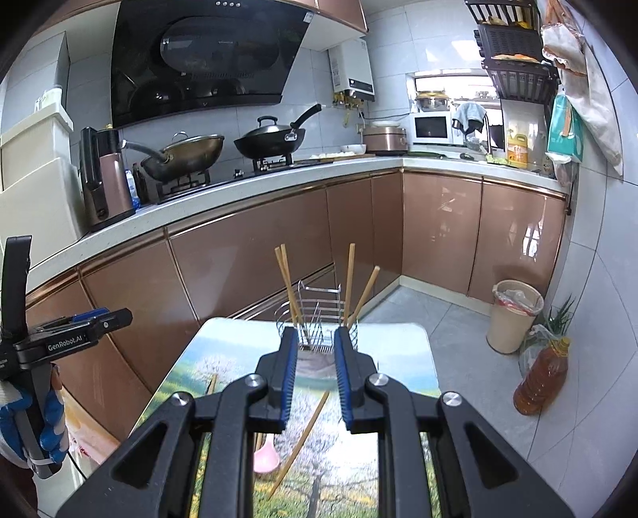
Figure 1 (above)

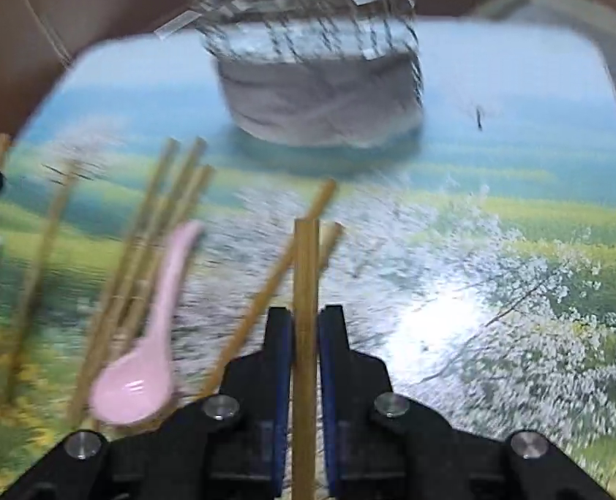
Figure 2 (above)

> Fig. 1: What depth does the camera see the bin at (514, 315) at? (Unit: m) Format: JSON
{"result_m": 0.750}
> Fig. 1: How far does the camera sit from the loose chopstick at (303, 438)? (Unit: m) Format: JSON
{"result_m": 0.330}
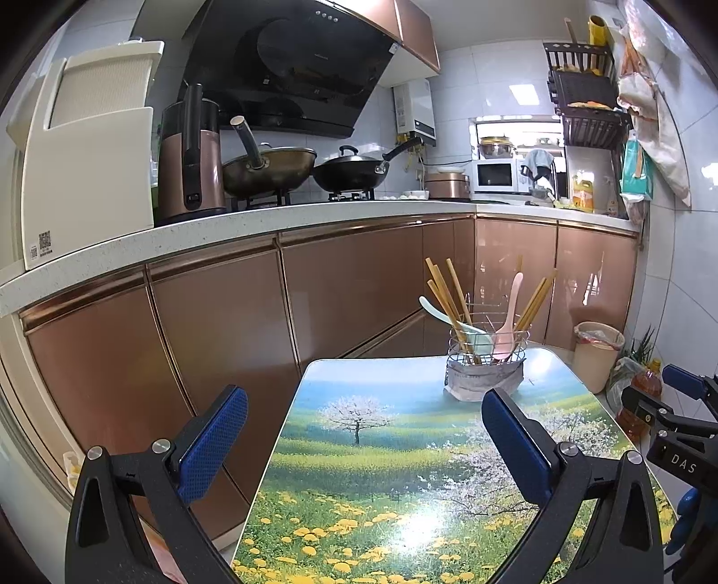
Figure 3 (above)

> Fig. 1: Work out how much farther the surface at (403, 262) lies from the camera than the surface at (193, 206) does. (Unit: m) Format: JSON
{"result_m": 0.879}
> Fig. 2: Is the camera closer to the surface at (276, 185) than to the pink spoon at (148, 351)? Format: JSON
{"result": false}
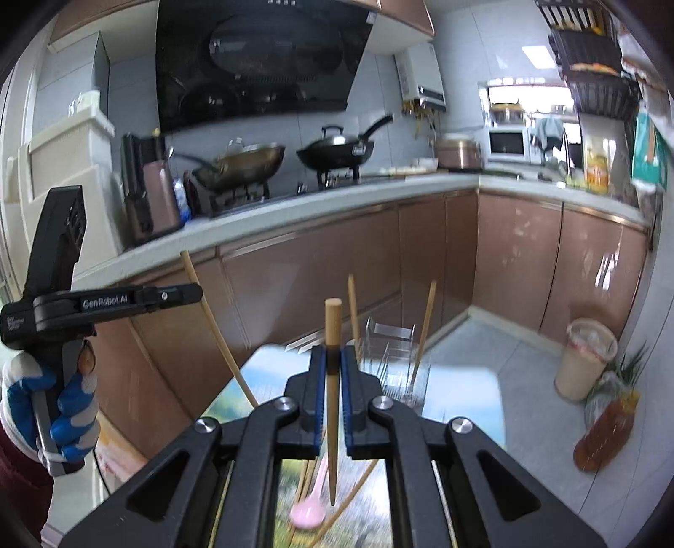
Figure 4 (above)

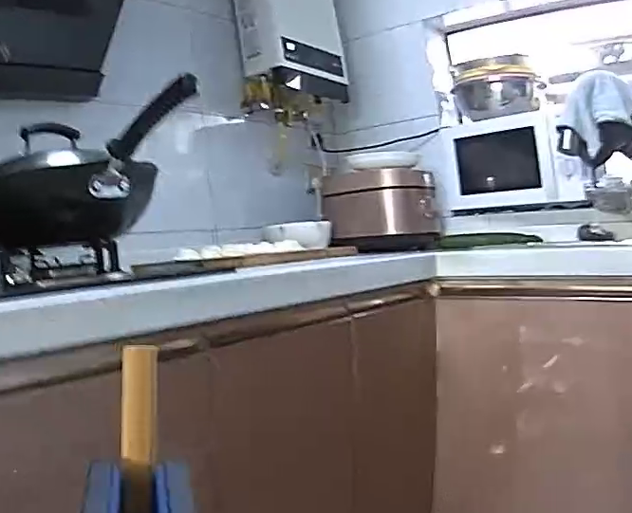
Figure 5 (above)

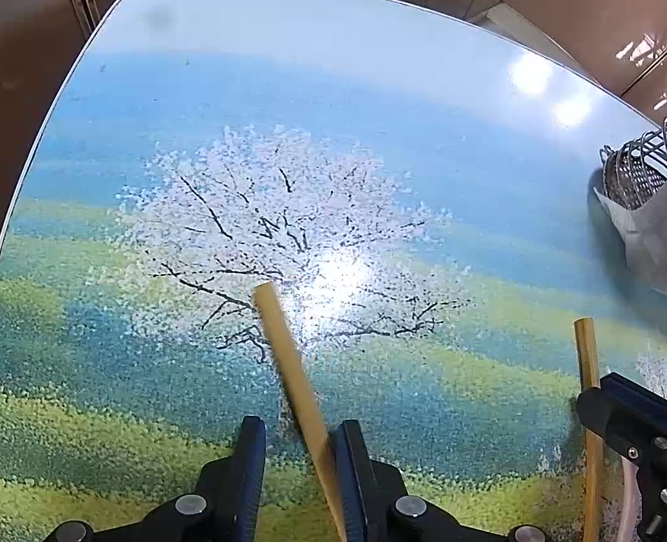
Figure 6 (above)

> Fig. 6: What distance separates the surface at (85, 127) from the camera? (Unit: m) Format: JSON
{"result_m": 0.142}
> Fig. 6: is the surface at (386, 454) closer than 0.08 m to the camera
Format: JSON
{"result": false}
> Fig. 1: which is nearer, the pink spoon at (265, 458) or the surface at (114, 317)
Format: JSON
{"result": "surface at (114, 317)"}
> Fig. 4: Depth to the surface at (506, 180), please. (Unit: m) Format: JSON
{"result_m": 0.896}
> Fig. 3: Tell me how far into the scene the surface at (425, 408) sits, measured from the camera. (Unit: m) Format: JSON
{"result_m": 0.446}
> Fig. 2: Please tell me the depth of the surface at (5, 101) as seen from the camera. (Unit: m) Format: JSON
{"result_m": 0.474}
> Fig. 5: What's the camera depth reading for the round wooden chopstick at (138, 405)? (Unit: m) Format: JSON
{"result_m": 0.117}
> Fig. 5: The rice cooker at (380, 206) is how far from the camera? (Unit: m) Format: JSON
{"result_m": 1.462}
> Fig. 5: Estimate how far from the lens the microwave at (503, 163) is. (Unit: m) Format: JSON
{"result_m": 1.511}
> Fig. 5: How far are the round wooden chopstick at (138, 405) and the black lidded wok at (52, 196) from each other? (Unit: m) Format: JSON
{"result_m": 0.656}
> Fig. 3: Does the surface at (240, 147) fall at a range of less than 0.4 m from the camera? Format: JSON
{"result": false}
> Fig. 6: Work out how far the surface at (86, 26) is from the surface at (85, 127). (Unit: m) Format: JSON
{"result_m": 0.111}
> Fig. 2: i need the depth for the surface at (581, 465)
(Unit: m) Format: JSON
{"result_m": 0.179}
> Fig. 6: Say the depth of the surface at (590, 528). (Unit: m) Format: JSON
{"result_m": 0.129}
